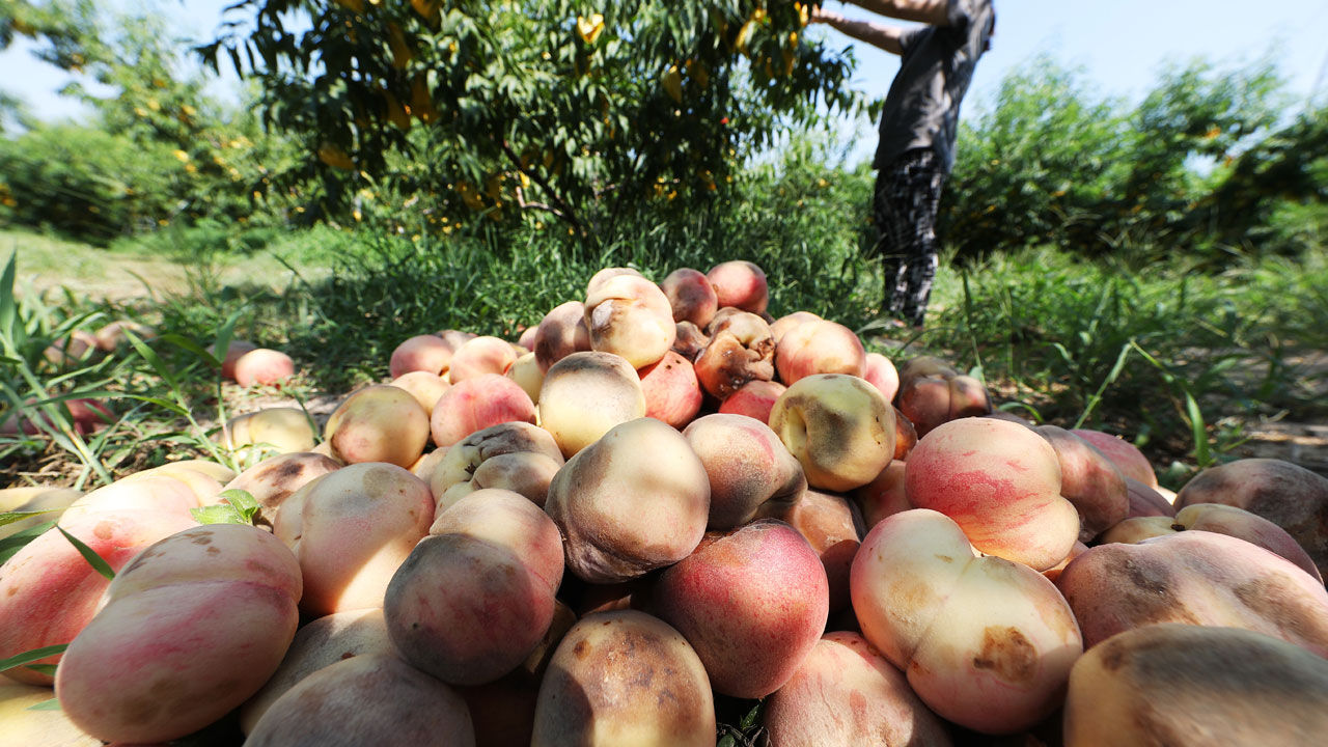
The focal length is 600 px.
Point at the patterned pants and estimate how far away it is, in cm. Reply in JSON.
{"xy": [907, 231], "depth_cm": 281.3}
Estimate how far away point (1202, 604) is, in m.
0.74
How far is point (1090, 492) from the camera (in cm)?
95.8
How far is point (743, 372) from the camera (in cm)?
121.1
